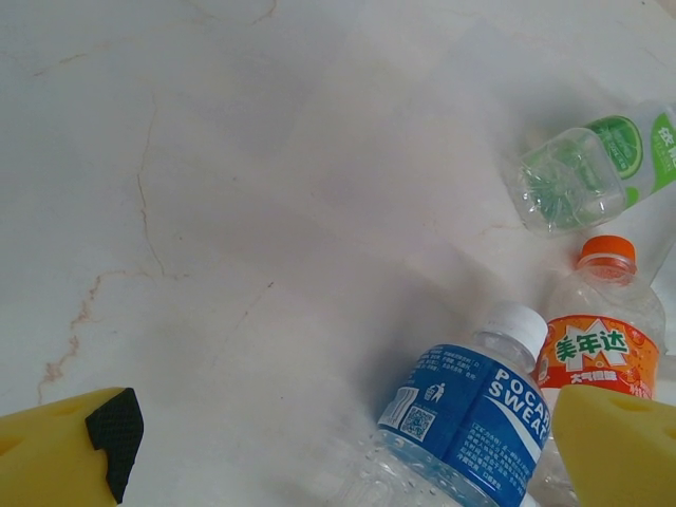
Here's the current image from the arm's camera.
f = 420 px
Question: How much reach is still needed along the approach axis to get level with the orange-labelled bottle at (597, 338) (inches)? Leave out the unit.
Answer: 4.2

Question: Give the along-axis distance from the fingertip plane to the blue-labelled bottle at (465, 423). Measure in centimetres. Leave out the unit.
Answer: 4.7

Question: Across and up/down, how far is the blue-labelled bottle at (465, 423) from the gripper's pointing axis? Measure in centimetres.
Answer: right 4.7, then down 5.6

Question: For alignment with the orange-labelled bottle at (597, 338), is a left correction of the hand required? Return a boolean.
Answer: False

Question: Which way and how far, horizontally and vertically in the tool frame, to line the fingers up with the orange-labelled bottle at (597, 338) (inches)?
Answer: right 5.3, then down 2.5

